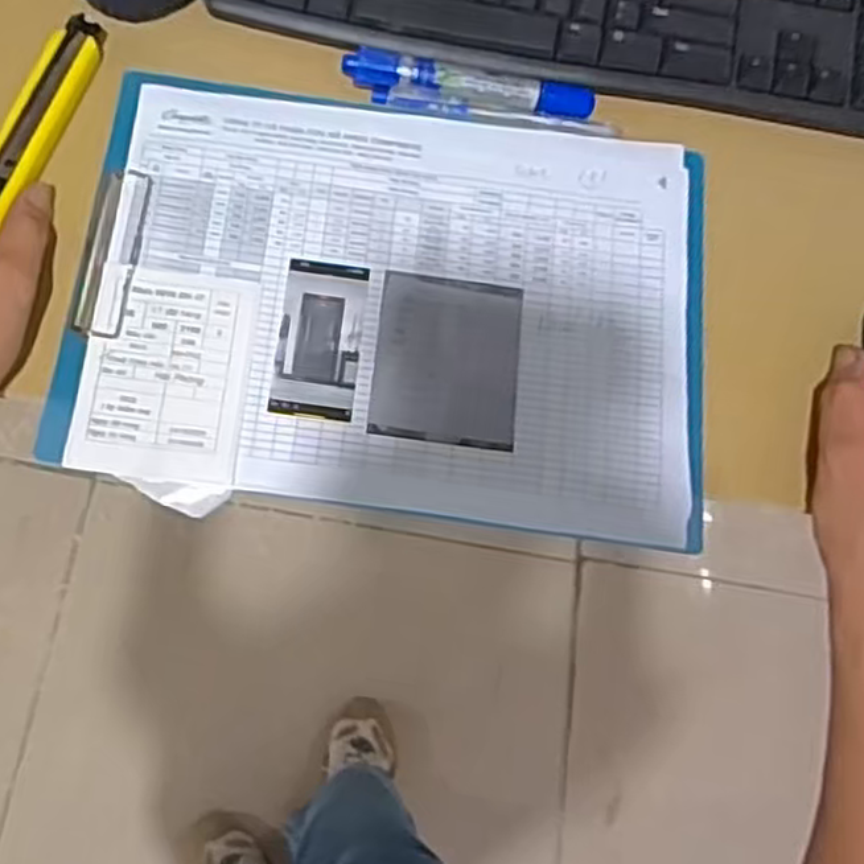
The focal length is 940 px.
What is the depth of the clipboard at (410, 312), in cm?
47.3
